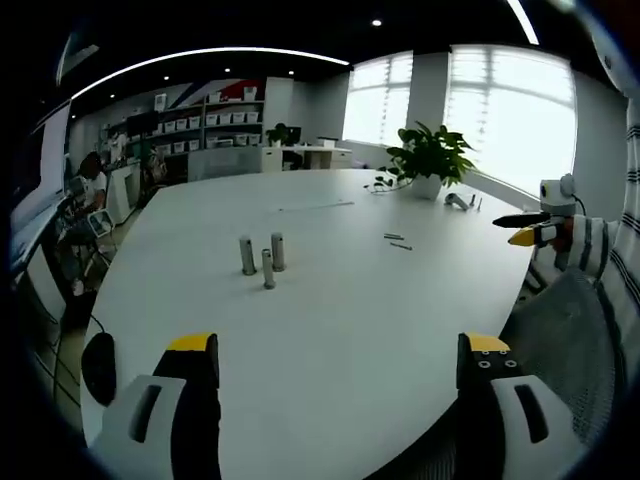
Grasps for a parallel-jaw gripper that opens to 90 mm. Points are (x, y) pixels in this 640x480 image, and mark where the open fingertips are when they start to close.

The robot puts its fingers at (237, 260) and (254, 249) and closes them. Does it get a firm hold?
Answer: Yes

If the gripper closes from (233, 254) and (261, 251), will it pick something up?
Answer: Yes

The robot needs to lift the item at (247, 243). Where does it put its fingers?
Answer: [[235, 256], [259, 253]]

